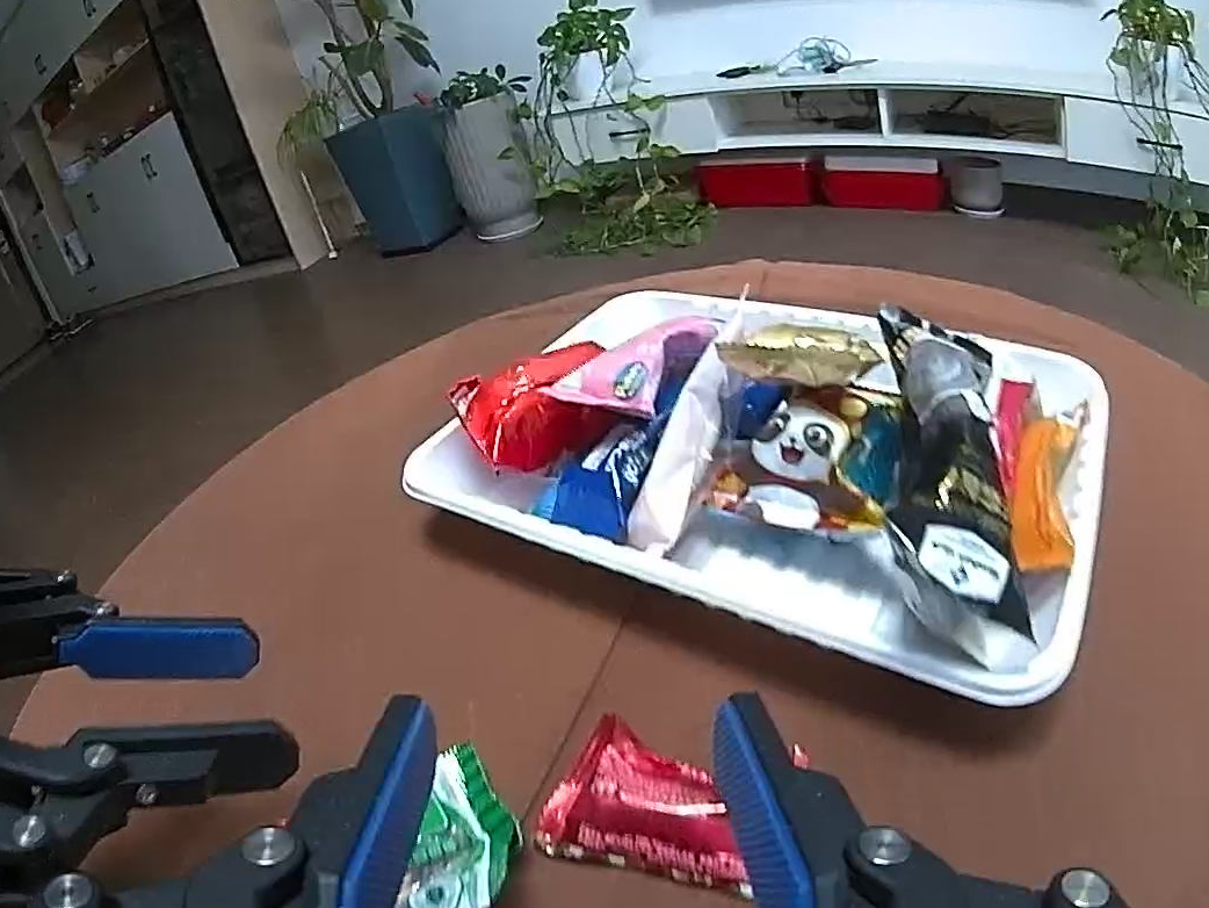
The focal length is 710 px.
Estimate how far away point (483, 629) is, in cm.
26.9
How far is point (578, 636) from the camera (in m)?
0.255
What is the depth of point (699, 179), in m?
1.850
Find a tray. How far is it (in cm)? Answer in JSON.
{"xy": [831, 592], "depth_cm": 23.6}
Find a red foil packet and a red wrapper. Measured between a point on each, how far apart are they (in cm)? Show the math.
Red foil packet: pixel (630, 807), depth ≈ 18.2 cm
Red wrapper: pixel (514, 424), depth ≈ 28.7 cm
Difference in the image plane ≈ 12.4 cm
Depth difference = 28.7 - 18.2 = 10.5 cm
Straight-line distance = sqrt(difference in the image plane^2 + depth difference^2) = sqrt(12.4^2 + 10.5^2) = 16.2 cm
